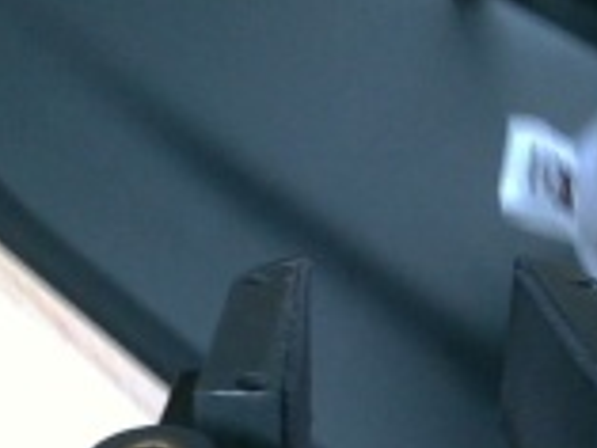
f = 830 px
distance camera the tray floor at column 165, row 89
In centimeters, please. 24.8 cm
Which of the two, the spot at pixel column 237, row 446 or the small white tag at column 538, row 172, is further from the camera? the small white tag at column 538, row 172
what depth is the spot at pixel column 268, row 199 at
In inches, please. 9.0 in
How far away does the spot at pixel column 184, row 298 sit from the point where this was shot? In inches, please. 8.8 in
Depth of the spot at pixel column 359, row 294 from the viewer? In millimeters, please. 216 mm
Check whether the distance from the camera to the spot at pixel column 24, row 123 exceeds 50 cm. no
